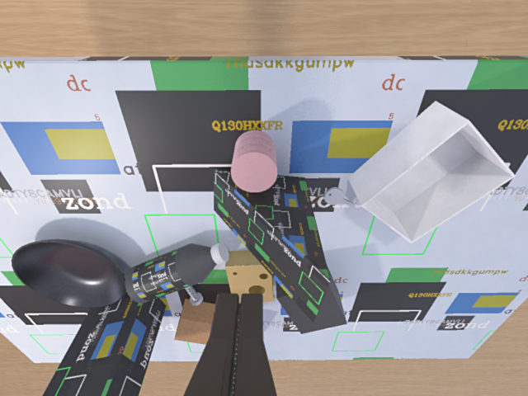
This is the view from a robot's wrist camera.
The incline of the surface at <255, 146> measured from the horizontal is 90°.
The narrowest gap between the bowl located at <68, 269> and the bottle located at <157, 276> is 0.2 inches.
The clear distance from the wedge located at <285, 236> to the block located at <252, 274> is 2.9 inches.
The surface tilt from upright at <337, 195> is 89°.
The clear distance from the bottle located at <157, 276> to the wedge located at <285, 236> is 1.7 inches.
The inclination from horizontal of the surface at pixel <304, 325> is 0°.
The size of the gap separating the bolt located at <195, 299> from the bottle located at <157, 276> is 0.5 inches.
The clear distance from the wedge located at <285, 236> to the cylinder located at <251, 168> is 0.4 inches.
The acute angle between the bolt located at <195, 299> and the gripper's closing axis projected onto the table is 77°.
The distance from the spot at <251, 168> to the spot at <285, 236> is 3.2 inches.
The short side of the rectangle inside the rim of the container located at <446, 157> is 3.9 inches.
